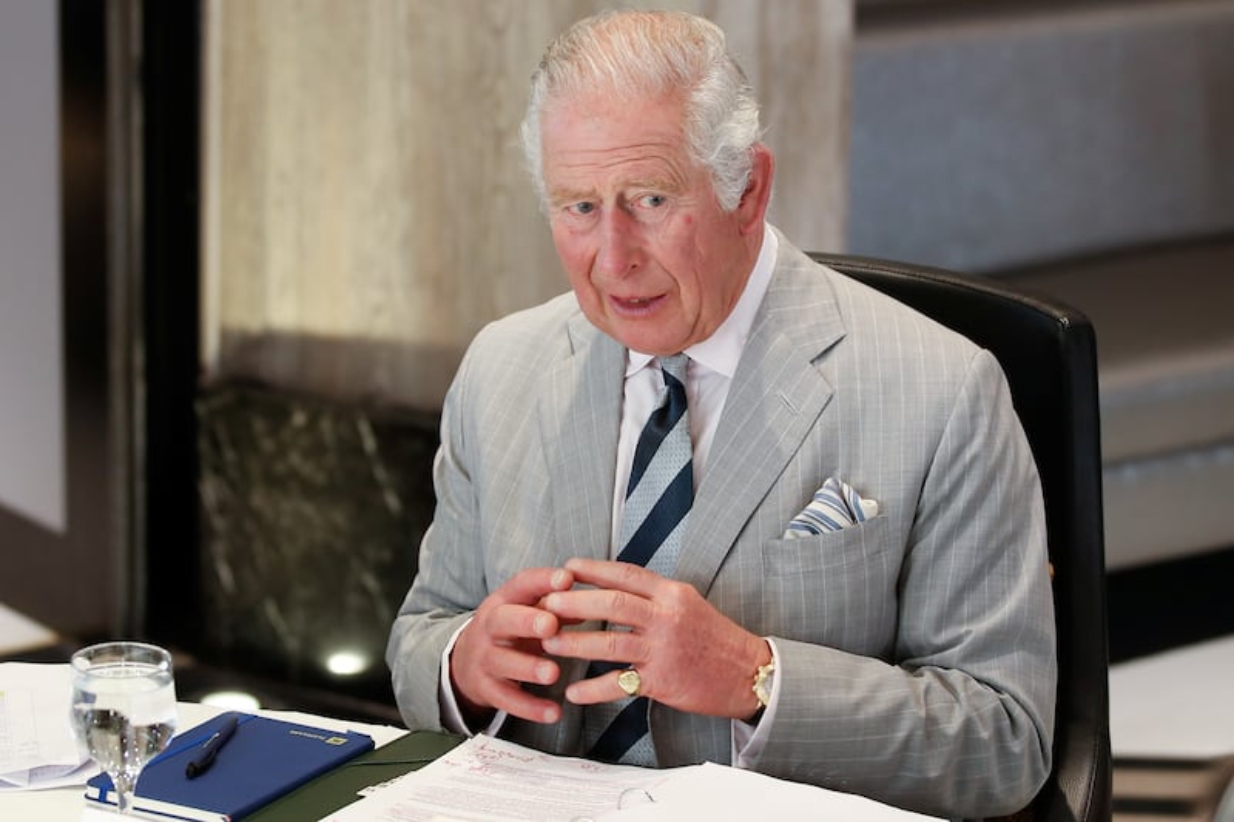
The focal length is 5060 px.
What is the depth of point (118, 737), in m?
3.58
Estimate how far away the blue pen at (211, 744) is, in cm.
369.8
